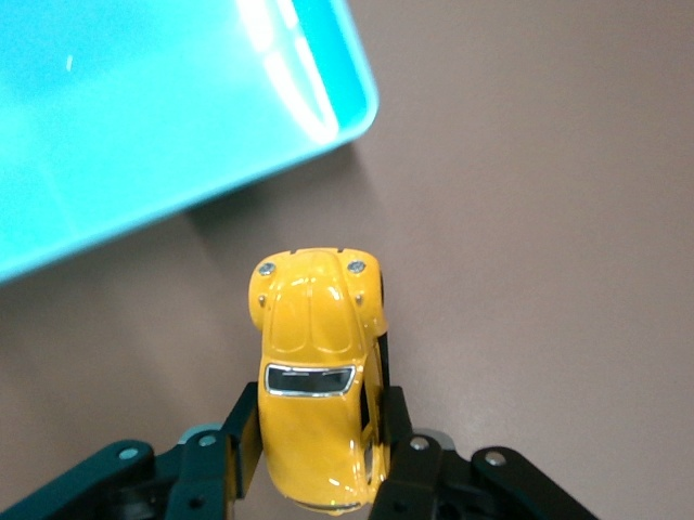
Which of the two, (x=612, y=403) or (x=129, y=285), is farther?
(x=612, y=403)

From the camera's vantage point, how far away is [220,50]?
0.27 meters

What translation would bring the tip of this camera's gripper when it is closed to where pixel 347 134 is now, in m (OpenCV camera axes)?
(0.009, -0.122, 0.029)

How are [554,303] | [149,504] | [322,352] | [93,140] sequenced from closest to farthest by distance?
[149,504] → [322,352] → [93,140] → [554,303]

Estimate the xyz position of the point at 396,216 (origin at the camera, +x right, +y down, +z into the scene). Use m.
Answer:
(0.032, -0.034, 0.296)

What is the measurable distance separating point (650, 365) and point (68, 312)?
434 millimetres

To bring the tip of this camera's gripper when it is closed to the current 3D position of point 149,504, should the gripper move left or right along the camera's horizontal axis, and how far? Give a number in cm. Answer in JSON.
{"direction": "left", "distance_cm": 4.0}

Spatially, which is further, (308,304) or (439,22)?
(439,22)

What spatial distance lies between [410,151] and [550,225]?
117mm

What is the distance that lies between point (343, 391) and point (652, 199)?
30.0cm

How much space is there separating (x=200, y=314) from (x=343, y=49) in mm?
197

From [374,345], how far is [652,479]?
33.8cm

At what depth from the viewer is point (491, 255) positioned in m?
0.30

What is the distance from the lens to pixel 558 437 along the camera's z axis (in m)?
0.33

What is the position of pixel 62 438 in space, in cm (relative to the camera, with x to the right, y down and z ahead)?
(-20.8, 12.5, 30.1)

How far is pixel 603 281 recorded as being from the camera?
1.031ft

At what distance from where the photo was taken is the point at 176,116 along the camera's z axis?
278 mm

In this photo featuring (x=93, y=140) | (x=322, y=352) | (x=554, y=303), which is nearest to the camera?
(x=322, y=352)

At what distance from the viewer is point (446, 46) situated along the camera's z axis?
283 millimetres

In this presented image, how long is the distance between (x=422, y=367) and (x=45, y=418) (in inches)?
10.80

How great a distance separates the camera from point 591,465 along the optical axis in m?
0.33

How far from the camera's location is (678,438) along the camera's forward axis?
33.7cm

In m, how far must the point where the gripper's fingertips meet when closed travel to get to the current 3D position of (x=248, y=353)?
0.15

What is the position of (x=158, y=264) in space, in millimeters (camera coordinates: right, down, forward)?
(-132, 0, 289)

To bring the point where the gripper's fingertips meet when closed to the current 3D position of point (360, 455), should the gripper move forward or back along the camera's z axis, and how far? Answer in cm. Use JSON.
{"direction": "back", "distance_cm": 2.7}

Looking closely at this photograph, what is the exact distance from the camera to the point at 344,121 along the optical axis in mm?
254

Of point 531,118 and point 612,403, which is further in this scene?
point 612,403
